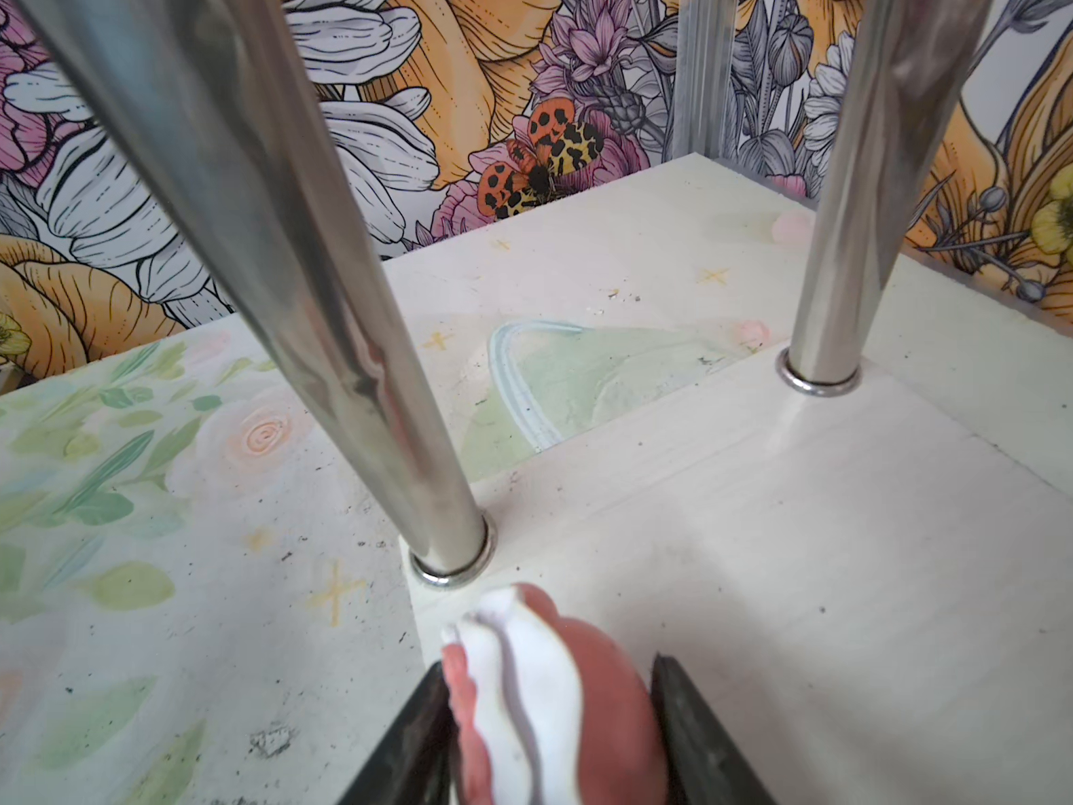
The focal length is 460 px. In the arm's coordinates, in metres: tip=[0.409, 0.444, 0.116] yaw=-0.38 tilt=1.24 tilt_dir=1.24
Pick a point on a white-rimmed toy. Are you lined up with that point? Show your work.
White-rimmed toy: at (506, 670)
Where the gripper would land if lowered straight down: (547, 685)
Gap right in the image ≈ -0.004 m
Gap up in the image ≈ -0.004 m
Image right, in the arm's axes = (cos(yaw), sin(yaw)) = (cos(-0.38), sin(-0.38)) = (0.929, -0.371)
Image up, in the arm's axes = (-sin(yaw), cos(yaw)) = (0.371, 0.929)
Move = gap right × image right + gap up × image up = -0.004 × (0.929, -0.371) + (-0.004) × (0.371, 0.929) = (-0.005, -0.002) m
Target = tip + move = (0.409, 0.444) + (-0.005, -0.002) = (0.404, 0.442) m
Length of the move = √((-0.005)² + (-0.002)²) = 0.005 m
Lined up (within 0.02 m)? 0.005 < 0.02, so yes
